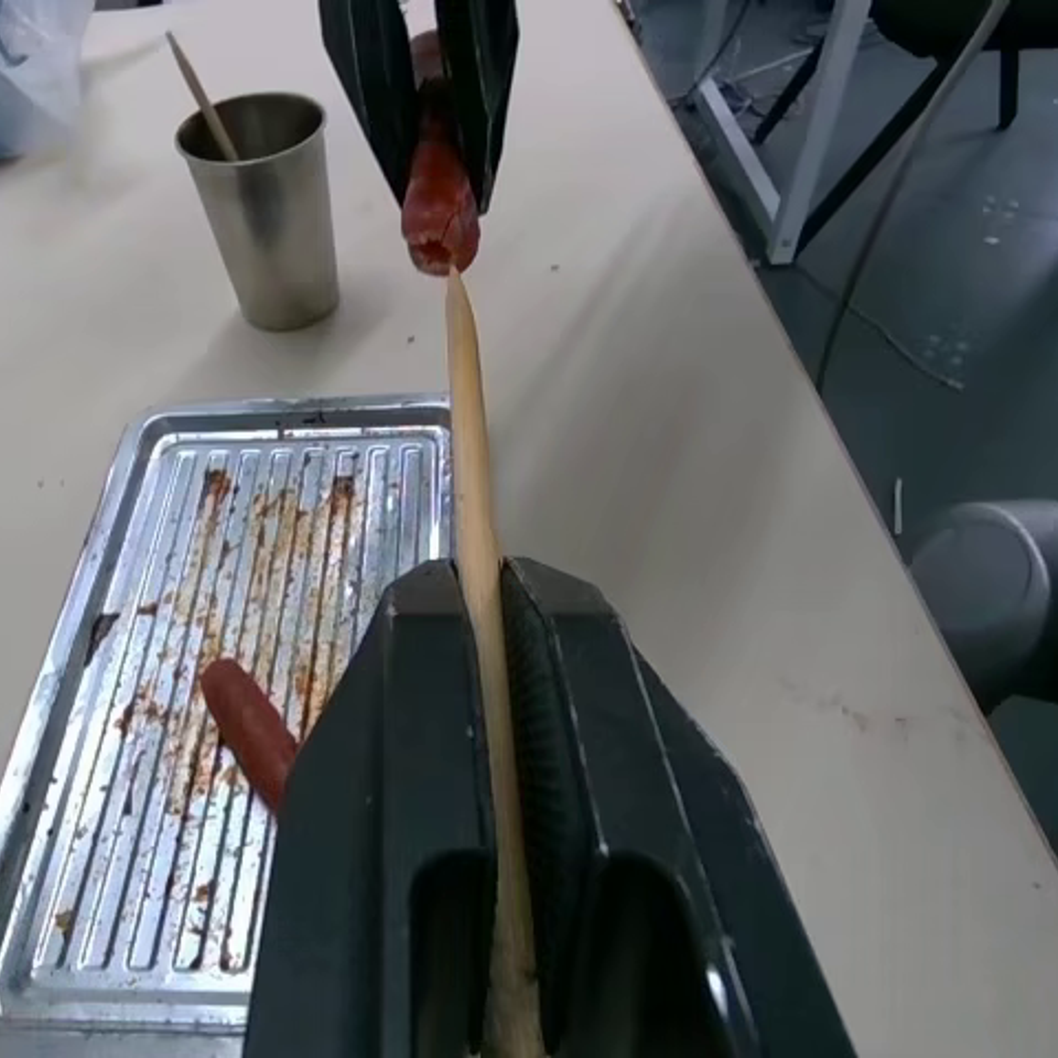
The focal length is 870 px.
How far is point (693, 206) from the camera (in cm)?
43.4
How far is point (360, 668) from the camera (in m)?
0.074
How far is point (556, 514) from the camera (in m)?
0.305
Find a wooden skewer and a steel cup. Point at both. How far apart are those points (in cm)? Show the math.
Wooden skewer: pixel (470, 441), depth ≈ 12.0 cm
Steel cup: pixel (261, 208), depth ≈ 34.3 cm
Difference in the image plane ≈ 13.4 cm
Depth difference = 34.3 - 12.0 = 22.3 cm
Total distance = √(difference in the image plane² + depth difference²) = √(13.4² + 22.3²) = 26.0 cm
